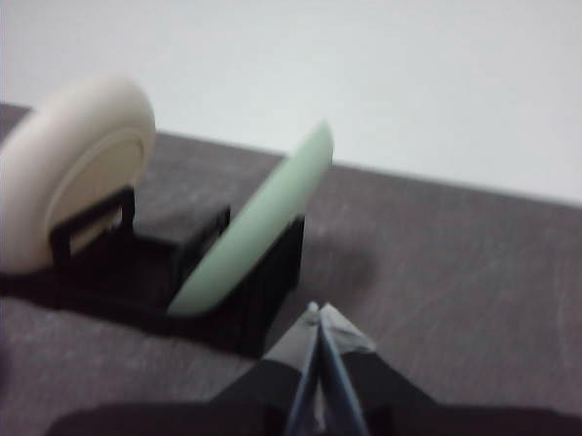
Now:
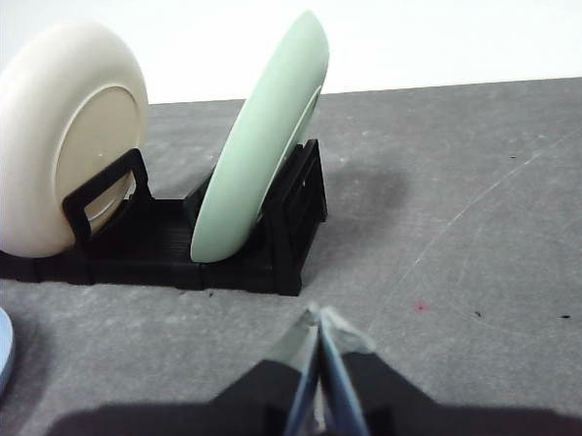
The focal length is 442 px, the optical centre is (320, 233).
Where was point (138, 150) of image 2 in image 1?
[132, 189]
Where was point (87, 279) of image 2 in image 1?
[53, 303]
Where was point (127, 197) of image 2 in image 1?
[109, 229]
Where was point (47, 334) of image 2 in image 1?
[4, 355]
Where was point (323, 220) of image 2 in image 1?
[294, 288]
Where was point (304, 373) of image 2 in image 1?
on the gripper
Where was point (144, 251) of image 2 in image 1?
[115, 286]
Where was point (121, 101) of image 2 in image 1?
[130, 145]
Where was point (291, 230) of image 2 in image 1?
[266, 298]
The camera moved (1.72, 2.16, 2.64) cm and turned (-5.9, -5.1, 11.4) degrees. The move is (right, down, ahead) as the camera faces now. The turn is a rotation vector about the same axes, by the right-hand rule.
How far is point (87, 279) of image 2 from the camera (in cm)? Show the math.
Same point in image 1: (53, 303)
Lens distortion: small
Corrected for the turn = (53, 303) rotated by (5.9, 5.1, -11.4) degrees = (121, 299)
Shift in x = 121 - 87 = 34 px
Pixels from centre = 121 - 320 = -199 px
Depth = (focal length * move right - pixels from centre * move ahead) / shift = (442 * 1.72 - (-199) * 2.64) / 34 = (760.24 - (-525.36)) / 34 = 1285.6 / 34 = 37.8 cm
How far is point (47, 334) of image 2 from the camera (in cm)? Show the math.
Same point in image 1: (4, 355)
Lens distortion: small
Corrected for the turn = (4, 355) rotated by (5.9, 5.1, -11.4) degrees = (90, 353)
Shift in x = 90 - 47 = 43 px
Pixels from centre = 90 - 320 = -230 px
Depth = (focal length * move right - pixels from centre * move ahead) / shift = (442 * 1.72 - (-230) * 2.64) / 43 = (760.24 - (-607.2)) / 43 = 1367.44 / 43 = 31.8 cm
